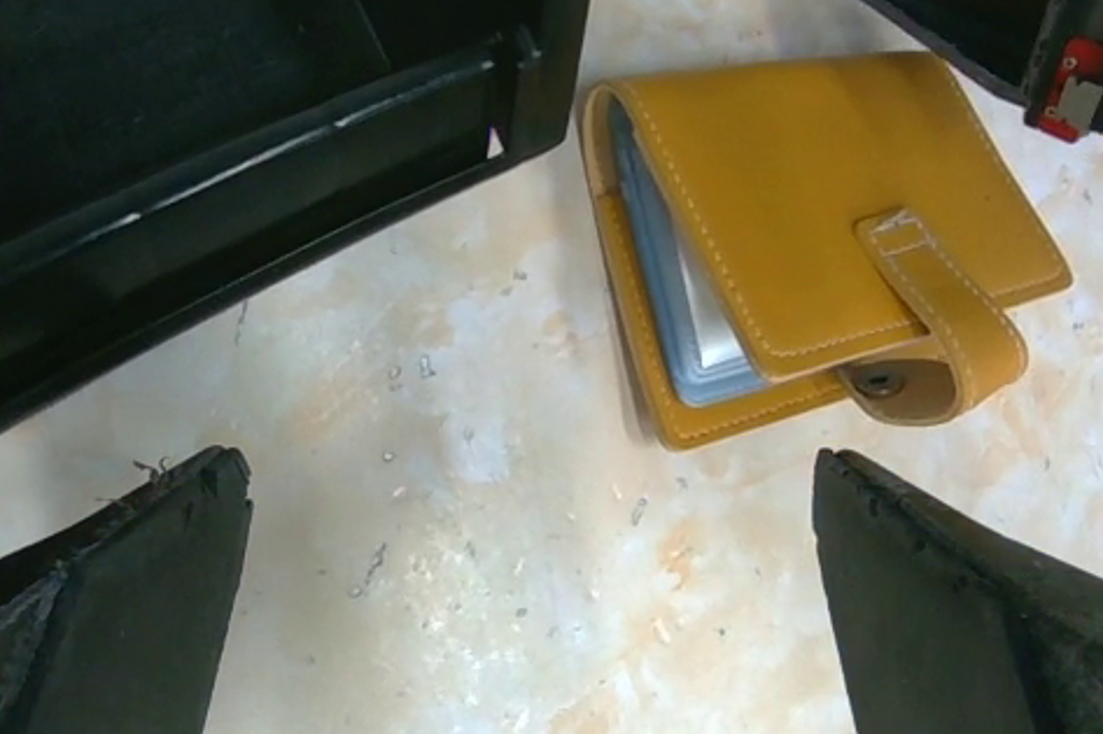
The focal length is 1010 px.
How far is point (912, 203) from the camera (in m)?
0.22
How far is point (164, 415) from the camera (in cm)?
17.5
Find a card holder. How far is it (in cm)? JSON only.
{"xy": [822, 231], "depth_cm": 20.8}
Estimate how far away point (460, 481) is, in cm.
20.1
